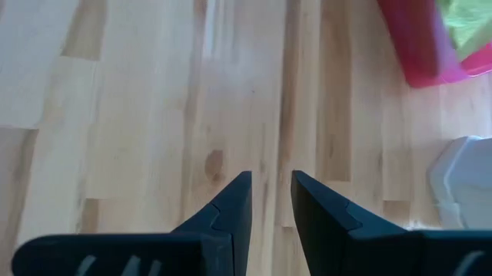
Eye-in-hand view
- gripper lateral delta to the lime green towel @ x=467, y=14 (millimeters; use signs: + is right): +244
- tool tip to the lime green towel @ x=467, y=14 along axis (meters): 0.228
